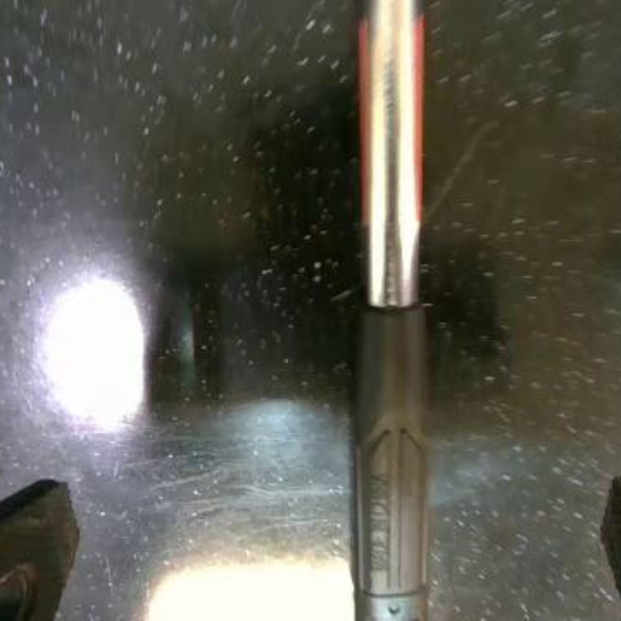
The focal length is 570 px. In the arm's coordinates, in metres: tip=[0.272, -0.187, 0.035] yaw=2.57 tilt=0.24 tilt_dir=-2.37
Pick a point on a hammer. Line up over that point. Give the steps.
Hammer: pixel (390, 207)
Where the gripper would land: (335, 412)
Offset right in the picture ~ 0.010 m
Offset up in the picture ~ 0.048 m
Picture right, in the arm's axes = (cos(yaw), sin(yaw)) = (cos(2.57), sin(2.57)) = (-0.841, 0.541)
Picture up, in the arm's axes = (-sin(yaw), cos(yaw)) = (-0.541, -0.841)
Move = offset right * picture right + offset up * picture up = 0.010 * (-0.841, 0.541) + 0.048 * (-0.541, -0.841) = (-0.034, -0.035) m
Goal = tip + move = (0.272, -0.187) + (-0.034, -0.035) = (0.238, -0.222) m
Distance to move = sqrt((-0.034)**2 + (-0.035)**2) = 0.049 m
Lined up to begin with (within 0.02 m)? 0.049 >= 0.02, so no
